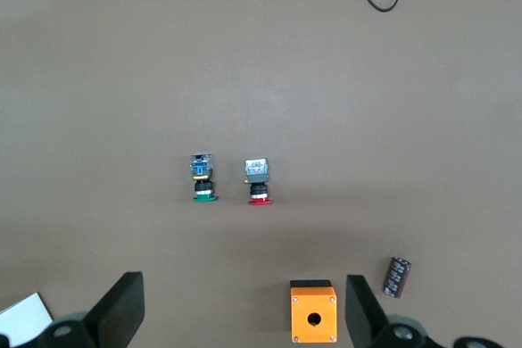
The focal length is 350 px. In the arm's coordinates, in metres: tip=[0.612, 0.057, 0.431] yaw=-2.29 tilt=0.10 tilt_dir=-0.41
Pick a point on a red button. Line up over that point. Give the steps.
Red button: at (259, 181)
Where the gripper would land: (269, 186)
Error right in the image ≈ -0.017 m
Error up in the image ≈ 0.010 m
Image right, in the arm's axes = (cos(yaw), sin(yaw)) = (cos(-2.29), sin(-2.29)) = (-0.659, -0.752)
Image up, in the arm's axes = (-sin(yaw), cos(yaw)) = (0.752, -0.659)
Move = error right × image right + error up × image up = -0.017 × (-0.659, -0.752) + 0.010 × (0.752, -0.659) = (0.019, 0.006) m
Target = tip + move = (0.612, 0.057) + (0.019, 0.006) = (0.631, 0.063) m
Distance to move = √(0.019² + 0.006²) = 0.01992 m
Lined up before moving (within 0.02 m)? 0.01992 < 0.02, so yes
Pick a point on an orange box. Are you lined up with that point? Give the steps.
Orange box: at (313, 312)
Where the gripper would land: (269, 186)
Error right in the image ≈ 0.069 m
Error up in the image ≈ -0.197 m
Image right, in the arm's axes = (cos(yaw), sin(yaw)) = (cos(-2.29), sin(-2.29)) = (-0.659, -0.752)
Image up, in the arm's axes = (-sin(yaw), cos(yaw)) = (0.752, -0.659)
Move = error right × image right + error up × image up = 0.069 × (-0.659, -0.752) + (-0.197) × (0.752, -0.659) = (-0.194, 0.078) m
Target = tip + move = (0.612, 0.057) + (-0.194, 0.078) = (0.418, 0.135) m
Distance to move = √((-0.194)² + 0.078²) = 0.209 m
Lined up (within 0.02 m)? 0.209 ≥ 0.02, so no
